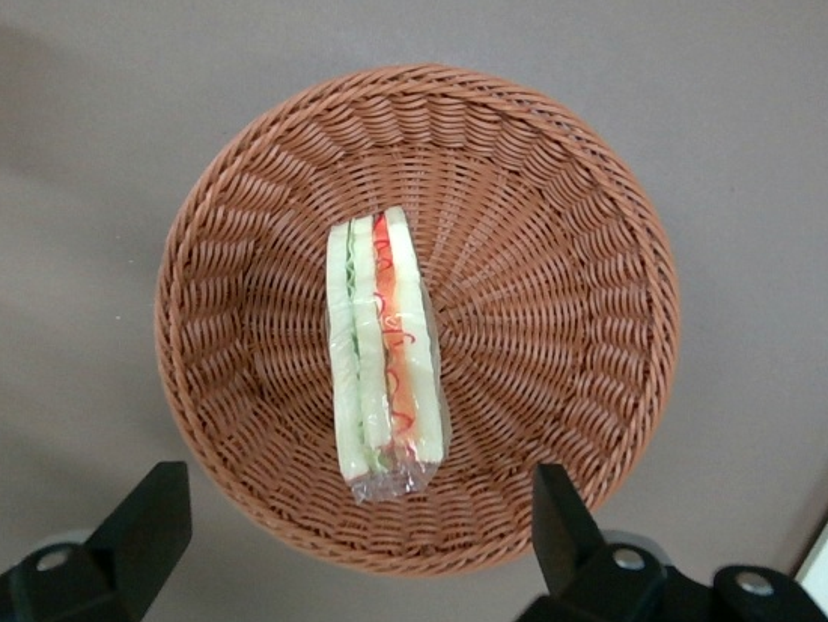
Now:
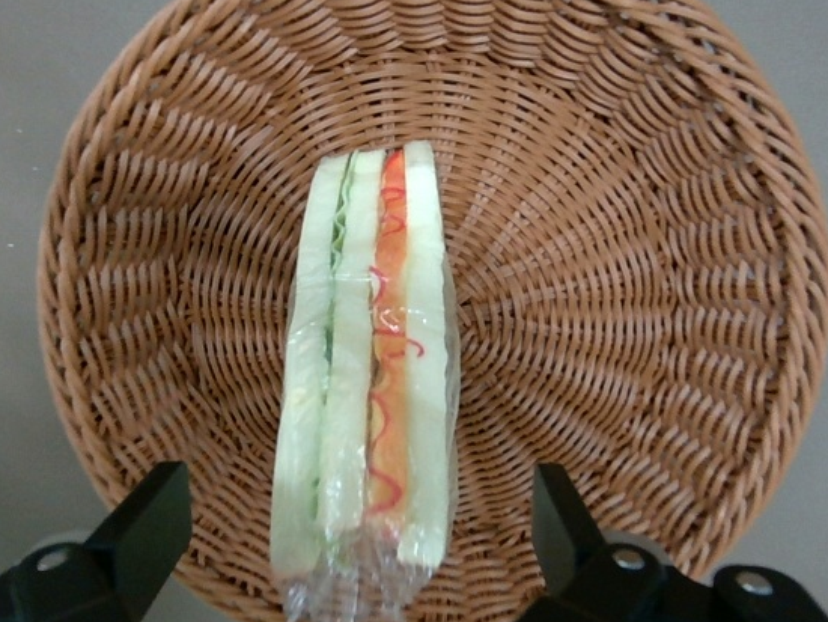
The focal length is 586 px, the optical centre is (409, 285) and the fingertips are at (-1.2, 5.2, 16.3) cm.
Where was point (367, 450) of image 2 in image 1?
[389, 402]
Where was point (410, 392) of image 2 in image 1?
[409, 363]
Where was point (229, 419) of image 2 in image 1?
[288, 418]
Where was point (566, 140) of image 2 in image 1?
[493, 191]
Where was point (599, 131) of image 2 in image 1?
[514, 181]
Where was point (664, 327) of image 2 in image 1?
[583, 307]
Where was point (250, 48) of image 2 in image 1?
[277, 164]
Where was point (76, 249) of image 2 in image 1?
[179, 310]
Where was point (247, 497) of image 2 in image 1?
[309, 472]
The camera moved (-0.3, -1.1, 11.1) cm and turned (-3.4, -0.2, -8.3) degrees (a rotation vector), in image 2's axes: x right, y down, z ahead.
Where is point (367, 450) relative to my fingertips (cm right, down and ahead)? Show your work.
In image 1: (389, 402)
Lens distortion: small
Without the rotation = (389, 402) rotated by (3.4, 0.2, 8.3) degrees = (377, 362)
Disparity in y = 362 − 450 = -88 px
Pixels from centre = 362 − 285 = 77 px
Depth = (focal length × move down − pixels from centre × move ahead) ÷ disparity = (586 × (-1.1) − 77 × 11.1) ÷ (-88) = (-644.6 − 854.7) ÷ (-88) = -1499.3 ÷ (-88) = 17.0 cm
Right of the camera = (x − centre x) × depth ÷ focal length = (367 − 409) × 17.0 ÷ 586 = -1.2 cm
Down from the camera = (y − centre y) × depth ÷ focal length = (450 − 285) × 17.0 ÷ 586 = 4.8 cm
From the fingertips = (right, down, depth) − fingertips = (-1.2, 4.8, 17.0) − (-1.2, 5.2, 16.3) = (0.0, -0.4, 0.7) cm
Is that point where the fingertips would close? maybe
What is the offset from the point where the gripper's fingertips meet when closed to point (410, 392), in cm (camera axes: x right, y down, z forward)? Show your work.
In image 1: (409, 363)
Lens distortion: small
Without the rotation = (409, 363) rotated by (3.4, 0.2, 8.3) degrees = (402, 327)
Disparity in y = 327 − 392 = -65 px
Pixels from centre = 327 − 285 = 42 px
Depth = (focal length × move down − pixels from centre × move ahead) ÷ disparity = (586 × (-1.1) − 42 × 11.1) ÷ (-65) = (-644.6 − 466.2) ÷ (-65) = -1110.8 ÷ (-65) = 17.1 cm
Right of the camera = (x − centre x) × depth ÷ focal length = (410 − 409) × 17.1 ÷ 586 = 0.0 cm
Down from the camera = (y − centre y) × depth ÷ focal length = (392 − 285) × 17.1 ÷ 586 = 3.1 cm
From the fingertips = (right, down, depth) − fingertips = (0.0, 3.1, 17.1) − (-1.2, 5.2, 16.3) = (1.2, -2.1, 0.8) cm
Is that point where the fingertips would close? no
